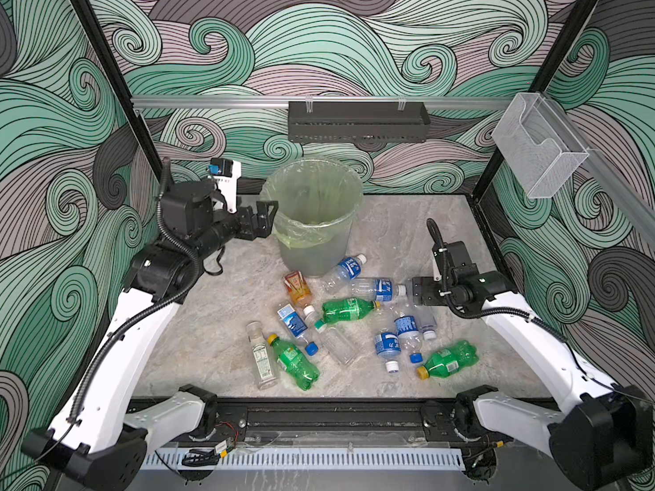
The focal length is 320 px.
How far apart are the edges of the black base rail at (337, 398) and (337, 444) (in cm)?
9.2
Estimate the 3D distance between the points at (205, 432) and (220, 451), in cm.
8.5
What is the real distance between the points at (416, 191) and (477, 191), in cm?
22.4
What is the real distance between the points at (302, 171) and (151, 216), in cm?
58.8
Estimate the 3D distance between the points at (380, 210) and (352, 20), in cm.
62.0
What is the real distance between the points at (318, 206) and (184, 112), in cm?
51.9
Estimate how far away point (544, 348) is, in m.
0.460
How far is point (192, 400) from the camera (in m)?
0.624
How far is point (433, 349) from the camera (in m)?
0.861
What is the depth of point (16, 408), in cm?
61.8
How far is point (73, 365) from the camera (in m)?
0.767
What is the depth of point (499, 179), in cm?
114.2
